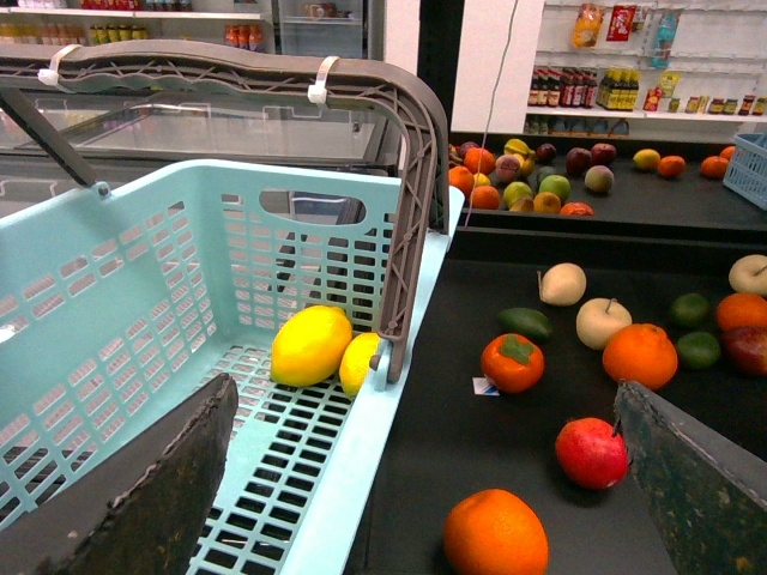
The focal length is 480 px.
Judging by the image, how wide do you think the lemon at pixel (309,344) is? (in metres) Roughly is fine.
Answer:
0.07 m.
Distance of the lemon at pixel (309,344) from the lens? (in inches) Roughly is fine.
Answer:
17 in.
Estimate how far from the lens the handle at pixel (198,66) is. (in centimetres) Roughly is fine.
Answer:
21 cm.
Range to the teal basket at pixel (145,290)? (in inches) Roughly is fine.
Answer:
16 in.
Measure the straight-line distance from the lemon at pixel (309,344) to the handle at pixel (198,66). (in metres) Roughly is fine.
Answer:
0.27 m.
